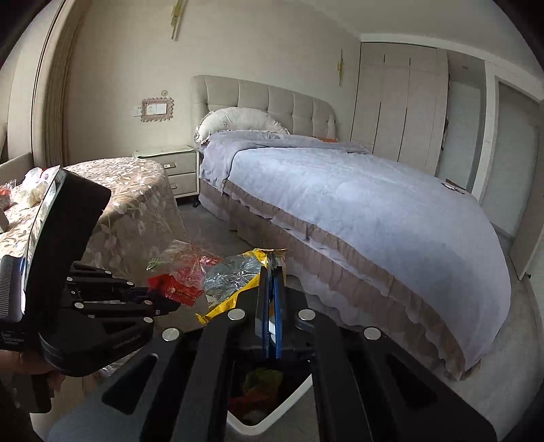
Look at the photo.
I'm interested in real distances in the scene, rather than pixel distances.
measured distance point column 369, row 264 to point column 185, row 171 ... 1.3 m
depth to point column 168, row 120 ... 1.4 m
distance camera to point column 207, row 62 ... 1.3 m
